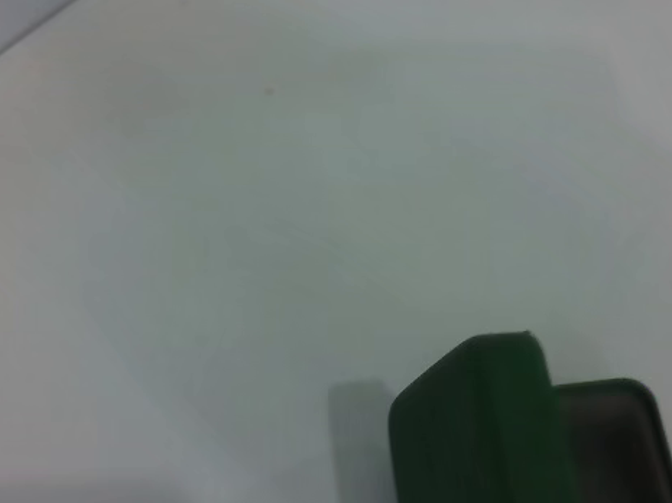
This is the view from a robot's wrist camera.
the spot at (455, 58) distance from lens: 13 in.
the spot at (159, 221) distance from lens: 12 in.
the spot at (18, 99) distance from lens: 12 in.
the spot at (52, 72) distance from lens: 12 in.
the spot at (421, 250) distance from lens: 11 in.
the spot at (635, 367) distance from lens: 11 in.
distance from camera to the spot at (671, 223): 12 in.
